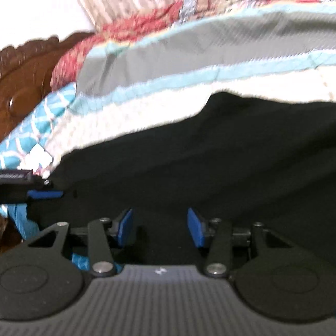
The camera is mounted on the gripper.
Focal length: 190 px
Q1. Find the depth of the carved wooden headboard seen at (8, 98). Tell me briefly.
A1. It's 706 mm away.

Q2. Next: the spot at (221, 228) or the spot at (63, 79), which is closer to the camera? Tell me briefly.
A2. Pretty sure it's the spot at (221, 228).

Q3. In this picture, how far from the camera is the spot at (182, 110)? Tell me briefly.
A3. About 368 mm.

Q4. The spot at (271, 89) — depth? Tell me briefly.
A4. Roughly 289 mm from the viewpoint.

Q5. Tell me how far into the scene the spot at (62, 91) sits, measured from the camera. Tell me briefly.
A5. Somewhere near 748 mm.

Q6. Looking at this photo, would you say the spot at (106, 20) is nearer to the camera than the spot at (144, 56)?
A6. Nope

Q7. what's the real distance the spot at (106, 20) to the spot at (62, 91)
Tell me briefly.
A7. Straight line: 864 mm.

